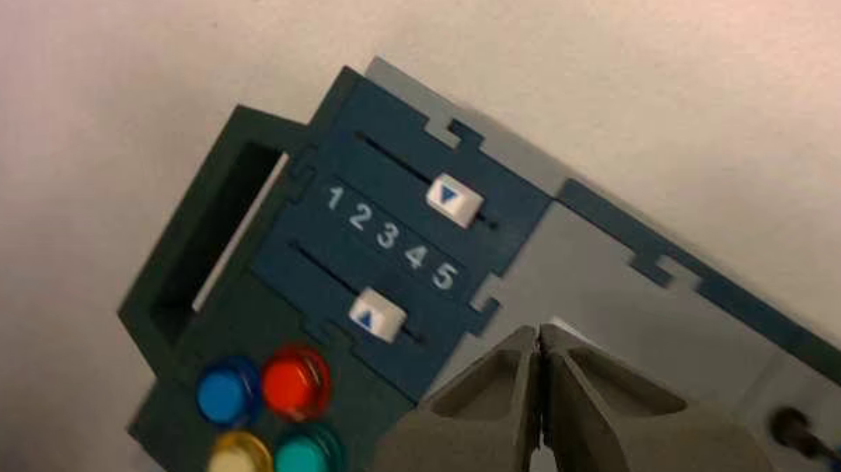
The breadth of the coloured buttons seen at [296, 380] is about 2.8 centimetres.
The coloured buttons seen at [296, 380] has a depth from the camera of 24.6 centimetres.
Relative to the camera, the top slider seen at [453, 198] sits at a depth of 22.7 centimetres.
